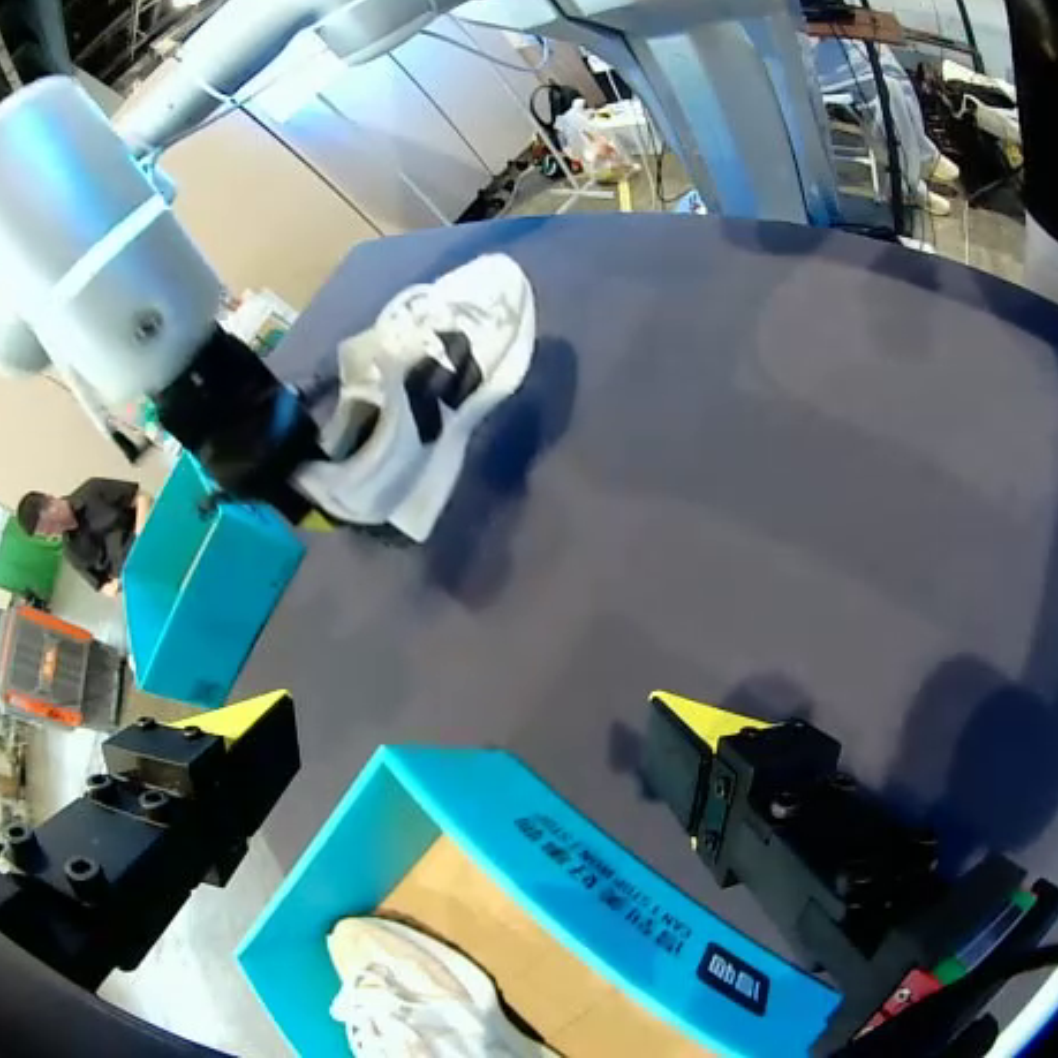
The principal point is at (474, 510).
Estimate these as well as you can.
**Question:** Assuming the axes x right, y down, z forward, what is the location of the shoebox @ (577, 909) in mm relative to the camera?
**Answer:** (54, 203, 187)

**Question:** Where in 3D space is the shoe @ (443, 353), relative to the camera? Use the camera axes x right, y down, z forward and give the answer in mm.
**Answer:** (-23, -129, 371)

